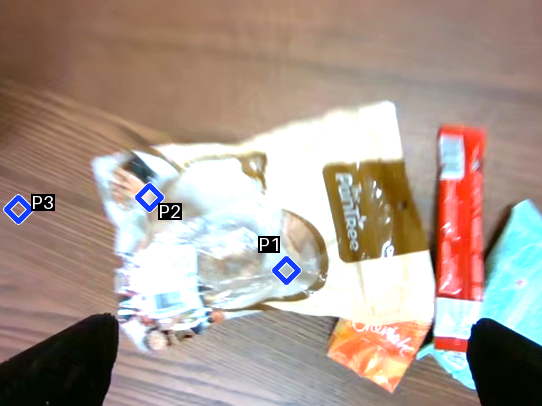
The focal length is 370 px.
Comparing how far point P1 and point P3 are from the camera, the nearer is point P1.
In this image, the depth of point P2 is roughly 28.0 cm.
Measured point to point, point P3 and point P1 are 24.1 cm apart.
